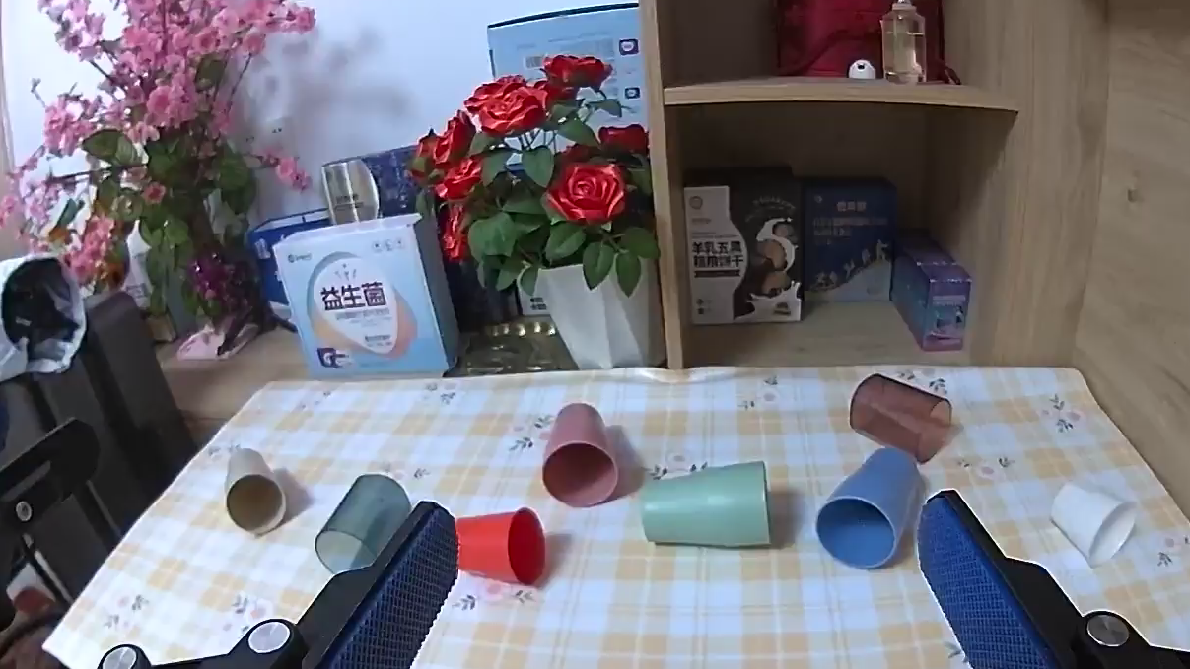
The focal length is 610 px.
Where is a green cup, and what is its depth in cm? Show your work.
Location: (705, 507)
Edges: (641, 512), (767, 503)
Size in pixels = √((767 - 641)² + (512 - 503)²) = 126 px
True size ≈ 10.4 cm
Depth = focal length · true size / size in pixels = 610 · 10.4 / 126 = 50.3 cm
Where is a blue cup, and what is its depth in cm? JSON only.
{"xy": [859, 538], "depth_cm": 49.3}
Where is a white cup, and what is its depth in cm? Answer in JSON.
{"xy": [1094, 520], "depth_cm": 41.5}
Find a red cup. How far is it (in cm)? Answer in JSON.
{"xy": [503, 547], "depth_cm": 44.6}
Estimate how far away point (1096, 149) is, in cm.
58.7
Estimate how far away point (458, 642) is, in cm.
41.9
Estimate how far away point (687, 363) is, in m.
0.78
